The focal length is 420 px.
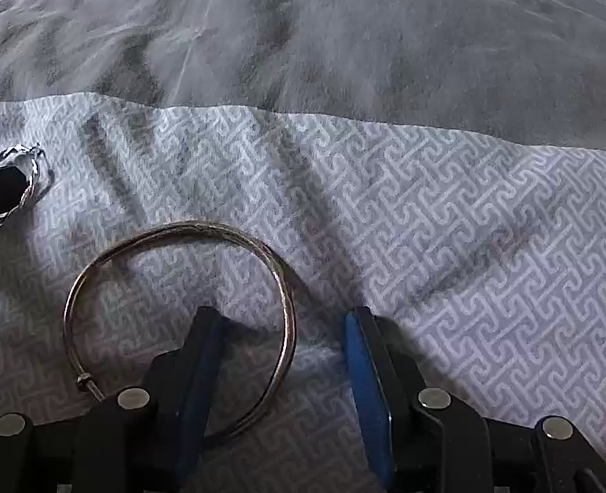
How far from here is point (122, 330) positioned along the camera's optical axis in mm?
107

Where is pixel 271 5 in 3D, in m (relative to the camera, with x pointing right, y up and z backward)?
(-0.014, 0.111, -0.170)

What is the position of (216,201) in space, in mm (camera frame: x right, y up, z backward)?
(-26, 13, -122)

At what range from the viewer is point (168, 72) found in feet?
0.492

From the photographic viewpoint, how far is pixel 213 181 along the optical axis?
12.5cm

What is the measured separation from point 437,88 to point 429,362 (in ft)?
0.314

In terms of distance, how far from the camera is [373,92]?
138 millimetres

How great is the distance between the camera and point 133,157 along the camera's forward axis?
0.431ft

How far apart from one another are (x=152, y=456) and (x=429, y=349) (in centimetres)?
6.7

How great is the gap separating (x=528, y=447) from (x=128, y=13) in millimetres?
233

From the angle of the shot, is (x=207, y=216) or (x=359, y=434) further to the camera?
(x=207, y=216)

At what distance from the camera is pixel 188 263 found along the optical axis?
0.372 feet

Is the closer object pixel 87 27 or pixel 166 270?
pixel 166 270

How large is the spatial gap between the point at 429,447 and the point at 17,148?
0.171 m

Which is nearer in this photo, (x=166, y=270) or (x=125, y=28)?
(x=166, y=270)

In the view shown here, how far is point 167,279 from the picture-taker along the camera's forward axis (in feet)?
0.366

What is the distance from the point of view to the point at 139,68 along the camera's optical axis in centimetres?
15.2
